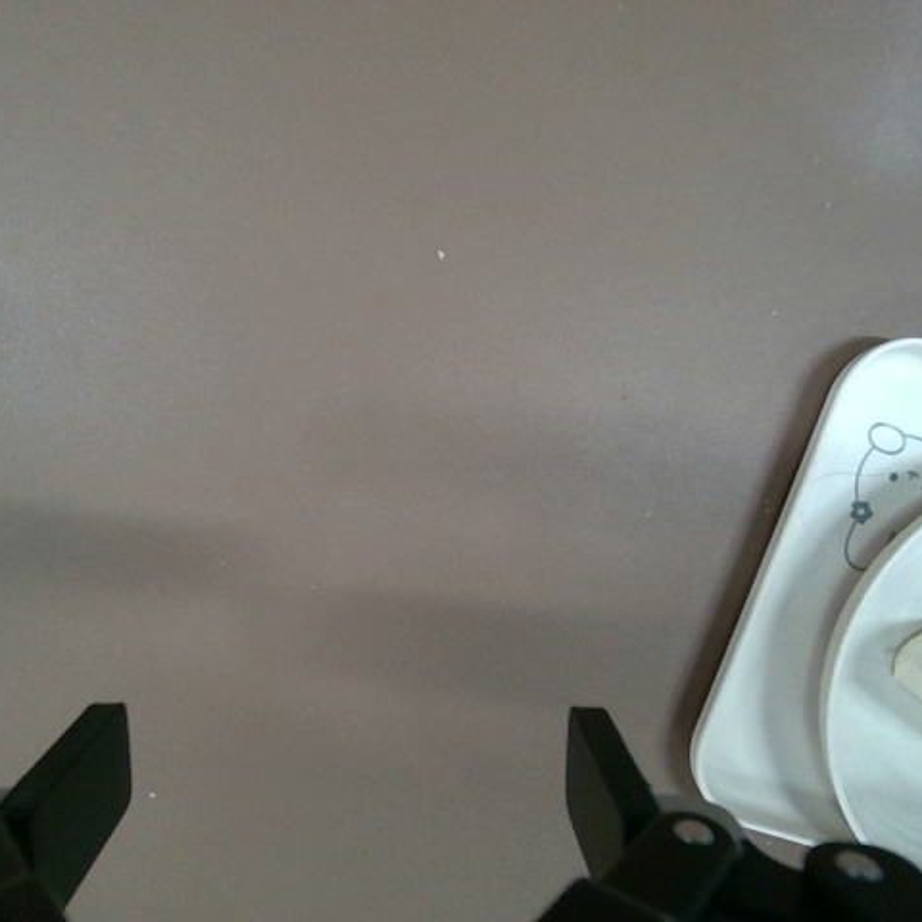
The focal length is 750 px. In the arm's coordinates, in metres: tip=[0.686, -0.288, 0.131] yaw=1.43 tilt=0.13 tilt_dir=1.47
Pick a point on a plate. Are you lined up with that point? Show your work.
Plate: pixel (915, 782)
Spot straight below the gripper: (326, 598)
Error right in the image ≈ 0.264 m
Error up in the image ≈ -0.099 m
Image right, in the arm's axes = (cos(yaw), sin(yaw)) = (cos(1.43), sin(1.43)) = (0.140, 0.990)
Image up, in the arm's axes = (-sin(yaw), cos(yaw)) = (-0.990, 0.140)
Move = error right * image right + error up * image up = 0.264 * (0.140, 0.990) + (-0.099) * (-0.990, 0.140) = (0.135, 0.248) m
Target = tip + move = (0.686, -0.288) + (0.135, 0.248) = (0.821, -0.040) m
Distance to move = sqrt(0.135^2 + 0.248^2) = 0.282 m
Lined up (within 0.02 m)? 0.282 >= 0.02, so no
